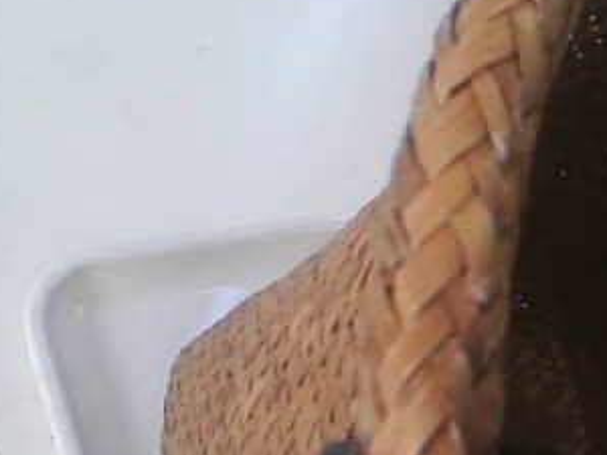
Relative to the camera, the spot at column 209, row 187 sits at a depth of 42 centimeters.
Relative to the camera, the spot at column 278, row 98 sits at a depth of 47 centimeters.
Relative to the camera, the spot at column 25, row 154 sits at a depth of 40 centimeters.
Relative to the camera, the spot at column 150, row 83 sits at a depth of 45 centimeters.
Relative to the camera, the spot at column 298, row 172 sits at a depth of 45 centimeters.
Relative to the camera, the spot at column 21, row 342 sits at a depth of 35 centimeters.
